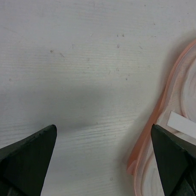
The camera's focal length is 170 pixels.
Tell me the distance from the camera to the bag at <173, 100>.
0.230 metres

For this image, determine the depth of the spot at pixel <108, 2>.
0.212 metres

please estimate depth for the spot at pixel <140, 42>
0.228 metres

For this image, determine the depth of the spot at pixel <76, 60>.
0.209 metres

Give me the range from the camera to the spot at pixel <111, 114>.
0.226 metres

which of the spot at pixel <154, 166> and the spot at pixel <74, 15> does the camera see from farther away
The spot at pixel <154, 166>

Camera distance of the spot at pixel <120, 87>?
0.226 metres

